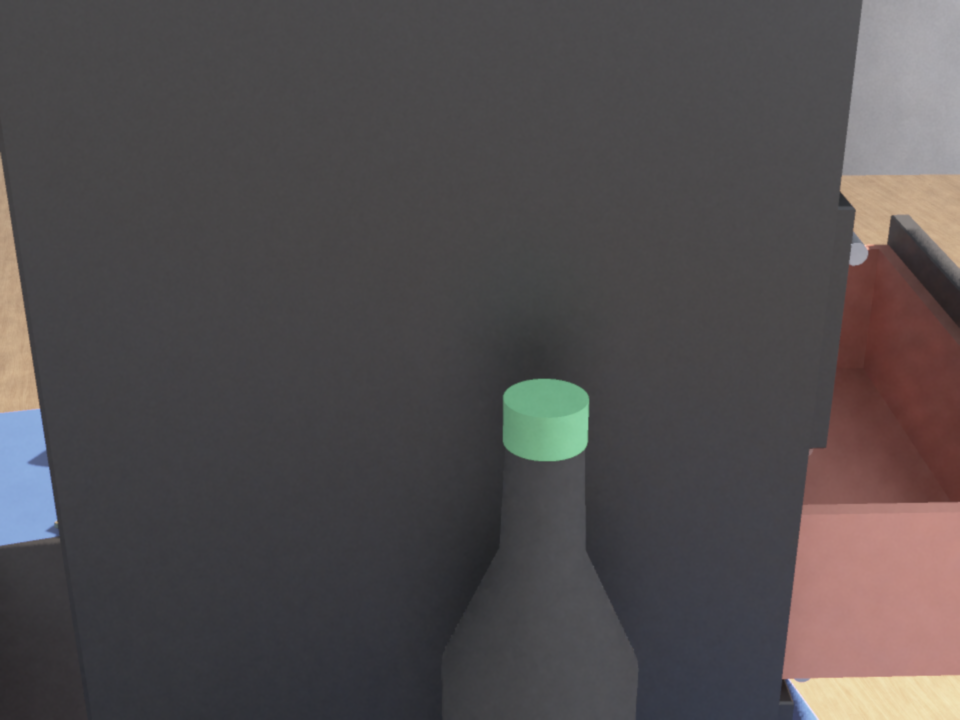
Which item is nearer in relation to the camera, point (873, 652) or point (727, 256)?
point (727, 256)

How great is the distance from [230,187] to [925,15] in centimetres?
25.5

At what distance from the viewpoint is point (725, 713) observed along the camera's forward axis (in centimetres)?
60.0

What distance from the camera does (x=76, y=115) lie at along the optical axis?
0.48 metres

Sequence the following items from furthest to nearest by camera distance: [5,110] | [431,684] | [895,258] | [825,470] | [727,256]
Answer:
[895,258]
[825,470]
[431,684]
[727,256]
[5,110]

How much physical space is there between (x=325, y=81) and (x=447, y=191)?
0.06 metres

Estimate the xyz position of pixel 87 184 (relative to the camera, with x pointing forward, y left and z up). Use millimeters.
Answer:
(488, 140, 62)

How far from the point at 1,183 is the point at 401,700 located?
426.9 cm

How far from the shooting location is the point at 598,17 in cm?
46.8

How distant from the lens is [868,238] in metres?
4.04

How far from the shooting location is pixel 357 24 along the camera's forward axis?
0.47m

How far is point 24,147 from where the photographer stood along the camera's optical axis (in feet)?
1.58

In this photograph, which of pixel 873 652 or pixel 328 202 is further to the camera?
pixel 873 652

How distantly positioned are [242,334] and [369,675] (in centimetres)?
16.6

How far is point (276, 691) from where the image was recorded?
58.6cm

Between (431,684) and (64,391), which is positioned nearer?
(64,391)

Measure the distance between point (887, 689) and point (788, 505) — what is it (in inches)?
69.83

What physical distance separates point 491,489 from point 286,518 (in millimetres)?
83

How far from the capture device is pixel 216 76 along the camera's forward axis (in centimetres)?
47.3

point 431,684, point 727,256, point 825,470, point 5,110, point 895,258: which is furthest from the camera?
point 895,258

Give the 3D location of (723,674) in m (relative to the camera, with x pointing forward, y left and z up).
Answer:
(0.590, -0.105, -0.135)

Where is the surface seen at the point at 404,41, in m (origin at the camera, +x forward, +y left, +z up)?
(0.469, 0.026, 0.109)

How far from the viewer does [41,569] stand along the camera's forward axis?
915 mm
